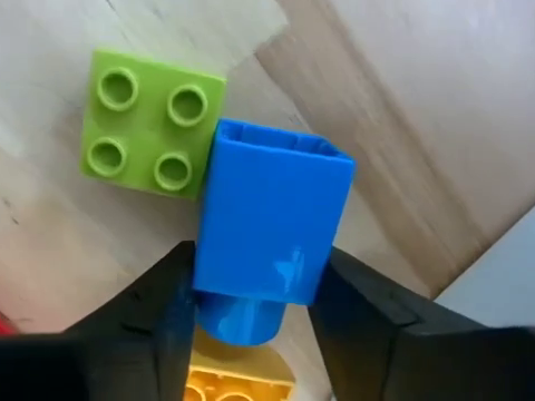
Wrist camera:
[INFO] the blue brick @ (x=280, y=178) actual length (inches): 2.3
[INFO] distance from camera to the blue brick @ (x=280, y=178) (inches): 3.2
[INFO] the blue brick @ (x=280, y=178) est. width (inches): 1.2
